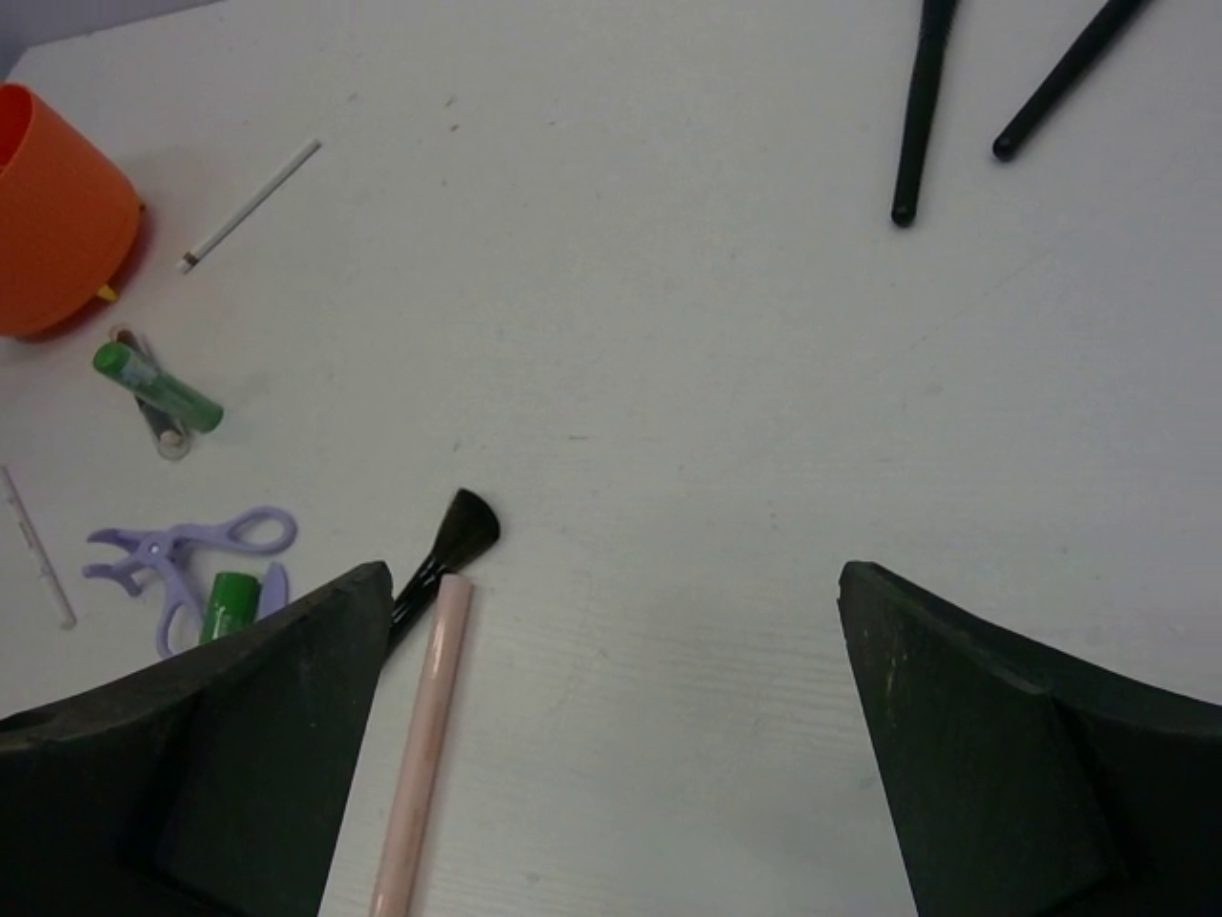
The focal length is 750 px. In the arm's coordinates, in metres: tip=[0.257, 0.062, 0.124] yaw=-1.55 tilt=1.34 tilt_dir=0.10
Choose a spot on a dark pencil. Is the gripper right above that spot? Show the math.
Dark pencil: pixel (1058, 86)
Going straight down, the gripper lands at: (743, 703)
Gap right in the image ≈ 0.164 m
Gap up in the image ≈ 0.248 m
Image right, in the arm's axes = (cos(yaw), sin(yaw)) = (cos(-1.55), sin(-1.55)) = (0.021, -1.000)
Image up, in the arm's axes = (-sin(yaw), cos(yaw)) = (1.000, 0.021)
Move = gap right * image right + gap up * image up = 0.164 * (0.021, -1.000) + 0.248 * (1.000, 0.021) = (0.251, -0.159) m
Goal = tip + move = (0.257, 0.062) + (0.251, -0.159) = (0.508, -0.097) m
Length of the move = sqrt(0.251^2 + (-0.159)^2) = 0.297 m
Lined up (within 0.02 m)? 0.297 >= 0.02, so no
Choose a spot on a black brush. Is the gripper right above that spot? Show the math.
Black brush: pixel (468, 530)
Going straight down, the gripper lands at: (743, 703)
Gap right in the image ≈ -0.110 m
Gap up in the image ≈ 0.078 m
Image right, in the arm's axes = (cos(yaw), sin(yaw)) = (cos(-1.55), sin(-1.55)) = (0.021, -1.000)
Image up, in the arm's axes = (-sin(yaw), cos(yaw)) = (1.000, 0.021)
Move = gap right * image right + gap up * image up = -0.110 * (0.021, -1.000) + 0.078 * (1.000, 0.021) = (0.076, 0.112) m
Goal = tip + move = (0.257, 0.062) + (0.076, 0.112) = (0.333, 0.174) m
Length of the move = sqrt(0.076^2 + 0.112^2) = 0.135 m
Lined up (within 0.02 m)? 0.135 >= 0.02, so no
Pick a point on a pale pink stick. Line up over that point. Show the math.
Pale pink stick: pixel (409, 812)
Going straight down, the gripper lands at: (743, 703)
Gap right in the image ≈ -0.127 m
Gap up in the image ≈ -0.032 m
Image right, in the arm's axes = (cos(yaw), sin(yaw)) = (cos(-1.55), sin(-1.55)) = (0.021, -1.000)
Image up, in the arm's axes = (-sin(yaw), cos(yaw)) = (1.000, 0.021)
Move = gap right * image right + gap up * image up = -0.127 * (0.021, -1.000) + (-0.032) * (1.000, 0.021) = (-0.035, 0.126) m
Goal = tip + move = (0.257, 0.062) + (-0.035, 0.126) = (0.222, 0.188) m
Length of the move = sqrt((-0.035)^2 + 0.126^2) = 0.131 m
Already lined up (within 0.02 m)? 0.131 >= 0.02, so no
